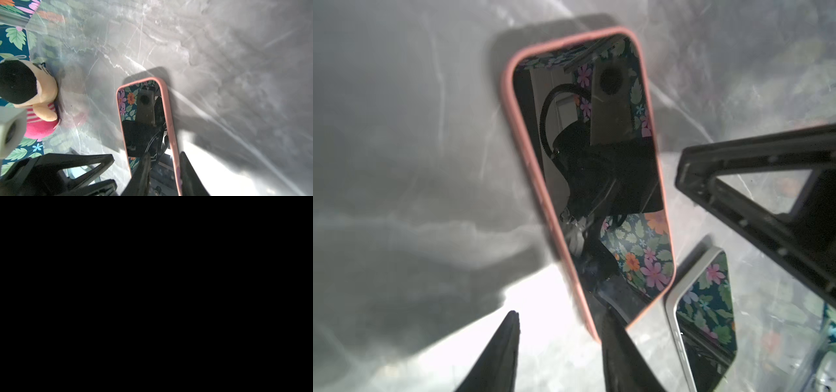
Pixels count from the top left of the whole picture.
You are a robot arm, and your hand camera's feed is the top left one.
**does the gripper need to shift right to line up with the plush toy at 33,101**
no

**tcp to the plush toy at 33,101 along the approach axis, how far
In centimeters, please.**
15.7

